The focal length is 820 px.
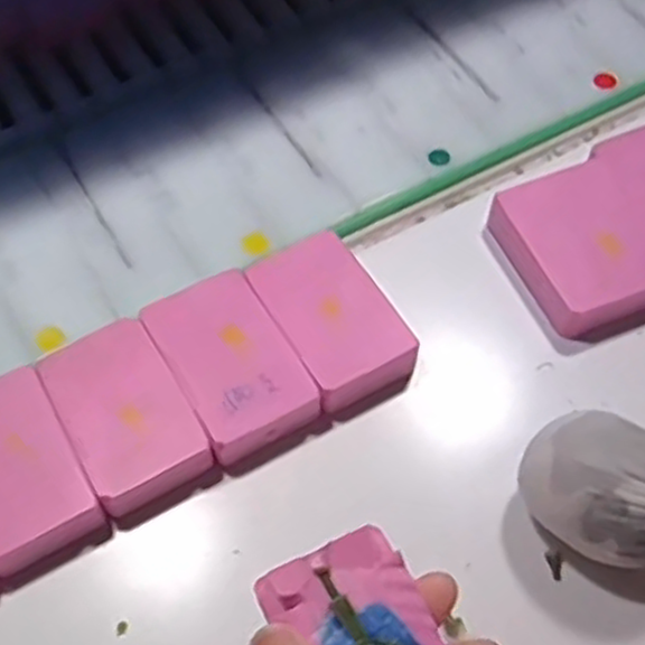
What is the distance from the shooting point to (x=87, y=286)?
34.1 cm

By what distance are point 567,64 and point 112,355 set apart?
0.866ft

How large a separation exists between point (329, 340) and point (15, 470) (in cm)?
12.5

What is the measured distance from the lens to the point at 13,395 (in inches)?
11.83

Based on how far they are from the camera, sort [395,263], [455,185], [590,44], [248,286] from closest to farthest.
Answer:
[248,286] → [455,185] → [590,44] → [395,263]

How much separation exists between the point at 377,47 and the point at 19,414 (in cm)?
25.3

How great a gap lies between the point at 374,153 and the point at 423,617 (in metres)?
0.220

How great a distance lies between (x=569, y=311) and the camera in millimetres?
329

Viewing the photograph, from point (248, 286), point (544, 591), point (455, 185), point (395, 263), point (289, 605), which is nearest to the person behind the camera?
point (289, 605)

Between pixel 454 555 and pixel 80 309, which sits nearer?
pixel 454 555

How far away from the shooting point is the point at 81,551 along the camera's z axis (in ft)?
0.943

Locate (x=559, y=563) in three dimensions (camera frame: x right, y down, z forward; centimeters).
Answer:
(8.3, 8.5, 28.6)

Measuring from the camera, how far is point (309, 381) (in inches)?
12.03

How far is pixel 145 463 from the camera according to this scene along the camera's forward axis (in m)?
0.288

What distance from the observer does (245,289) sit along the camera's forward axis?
32.6 cm

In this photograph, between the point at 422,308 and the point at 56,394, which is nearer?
the point at 56,394

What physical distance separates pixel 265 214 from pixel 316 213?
22mm

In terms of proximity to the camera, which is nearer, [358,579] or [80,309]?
[358,579]

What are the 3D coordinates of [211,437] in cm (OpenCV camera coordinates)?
(-4.1, 4.2, 29.3)

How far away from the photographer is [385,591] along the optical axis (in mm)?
234

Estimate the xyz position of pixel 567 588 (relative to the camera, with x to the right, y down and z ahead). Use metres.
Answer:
(0.085, 0.093, 0.283)

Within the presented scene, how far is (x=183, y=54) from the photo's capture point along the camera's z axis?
1.425 feet

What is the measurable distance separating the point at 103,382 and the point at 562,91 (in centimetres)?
26.0
